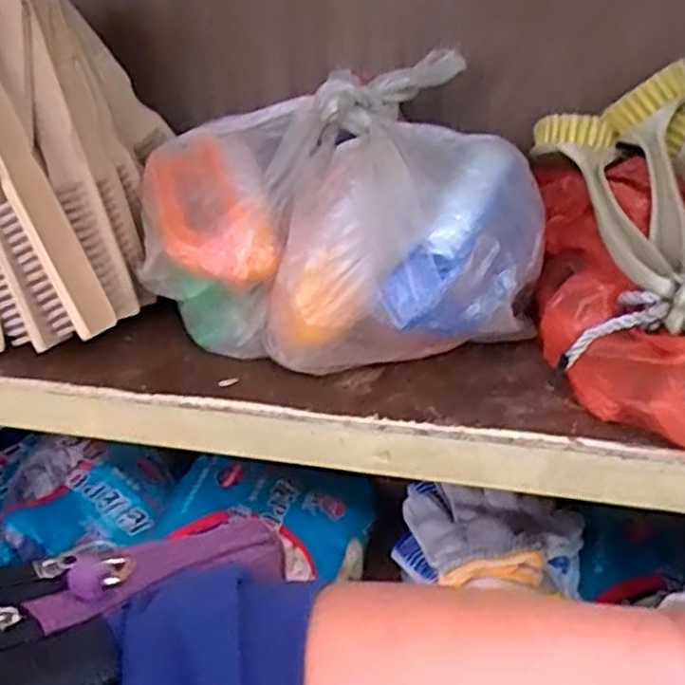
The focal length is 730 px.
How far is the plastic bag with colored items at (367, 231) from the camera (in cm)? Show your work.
Opposite edges: (145, 215), (544, 215)
Real size parallel to the image plane ≈ 24.5 cm
Size in pixels = 544 − 145 = 399 px
Depth = focal length × real size / size in pixels = 730 × 24.5 / 399 = 44.8 cm
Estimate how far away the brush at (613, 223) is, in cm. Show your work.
Opposite edges: (664, 107), (664, 296)
Real size parallel to the image plane ≈ 11.1 cm
Size in pixels = 296 − 107 = 189 px
Depth = focal length × real size / size in pixels = 730 × 11.1 / 189 = 42.9 cm
